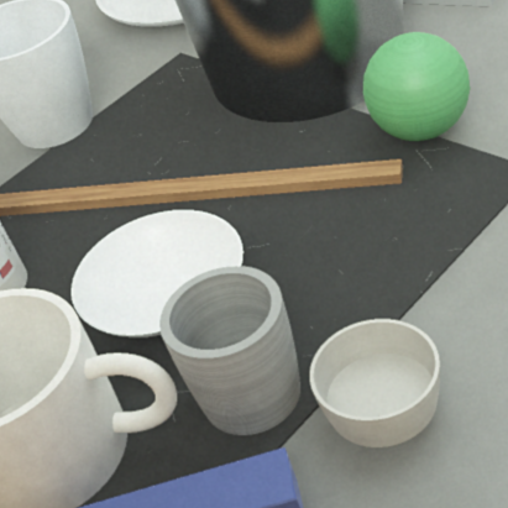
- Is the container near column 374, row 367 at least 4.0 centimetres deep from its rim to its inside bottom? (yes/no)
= no
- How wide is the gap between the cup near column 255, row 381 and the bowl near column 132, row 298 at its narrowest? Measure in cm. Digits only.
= 1.4
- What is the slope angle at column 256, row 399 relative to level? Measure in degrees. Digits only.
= 86
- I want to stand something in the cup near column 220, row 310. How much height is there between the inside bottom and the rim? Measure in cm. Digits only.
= 5.6
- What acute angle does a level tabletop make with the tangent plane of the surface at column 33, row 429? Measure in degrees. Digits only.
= 89
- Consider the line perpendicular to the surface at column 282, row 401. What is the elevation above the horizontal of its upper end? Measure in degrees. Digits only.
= 6
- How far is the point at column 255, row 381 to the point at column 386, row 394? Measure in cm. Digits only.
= 6.8
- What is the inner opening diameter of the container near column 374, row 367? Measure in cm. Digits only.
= 5.9
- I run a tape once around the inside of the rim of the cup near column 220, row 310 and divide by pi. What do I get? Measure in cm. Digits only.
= 5.0
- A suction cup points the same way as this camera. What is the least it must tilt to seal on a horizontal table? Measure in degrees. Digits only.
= 49
